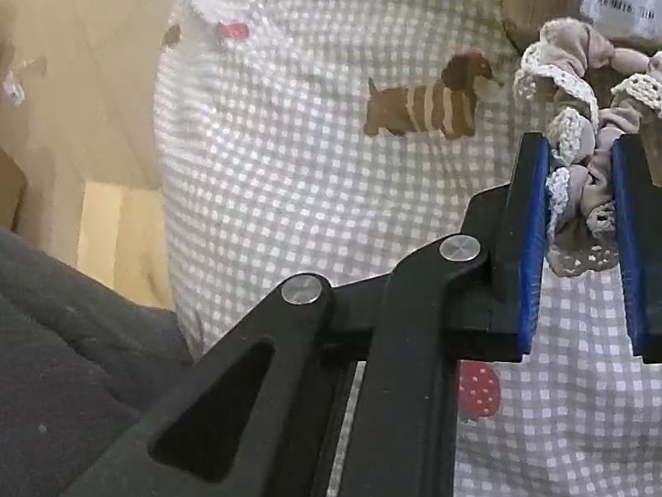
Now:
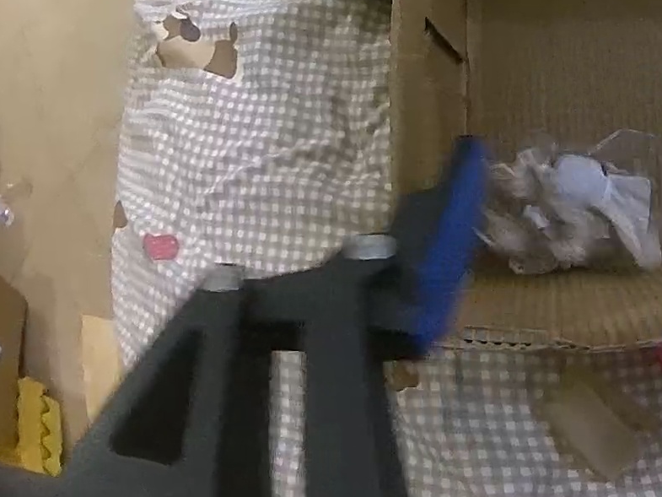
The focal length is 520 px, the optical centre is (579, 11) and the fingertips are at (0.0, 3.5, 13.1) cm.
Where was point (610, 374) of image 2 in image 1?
[642, 147]
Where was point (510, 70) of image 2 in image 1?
out of view
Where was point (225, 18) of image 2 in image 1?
out of view
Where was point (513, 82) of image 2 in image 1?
out of view
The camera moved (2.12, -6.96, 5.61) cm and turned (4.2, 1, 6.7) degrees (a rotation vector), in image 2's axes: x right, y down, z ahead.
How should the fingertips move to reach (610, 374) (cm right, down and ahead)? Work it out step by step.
Match in image 1: (642, 147)
Lens distortion: too large to triangulate
Depth ≈ 17.3 cm
Right of the camera ≈ 1.3 cm
Down from the camera ≈ 14.7 cm
From the fingertips = (right, down, depth) − fingertips = (1.3, 14.7, 17.3) − (0.0, 3.5, 13.1) = (1.3, 11.2, 4.2) cm
Between the fingers? no
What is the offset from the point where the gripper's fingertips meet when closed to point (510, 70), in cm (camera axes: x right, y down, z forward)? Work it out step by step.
Match in image 1: out of view, so can't triangulate
Depth ≈ 23.6 cm
Right of the camera = (x − centre x) × depth ÷ focal length = (510 − 579) × 23.6 ÷ 520 = -3.1 cm
Down from the camera = (y − centre y) × depth ÷ focal length = (70 − 11) × 23.6 ÷ 520 = 2.7 cm
From the fingertips = (right, down, depth) − fingertips = (-3.1, 2.7, 23.6) − (0.0, 3.5, 13.1) = (-3.1, -0.8, 10.5) cm
Between the fingers? no
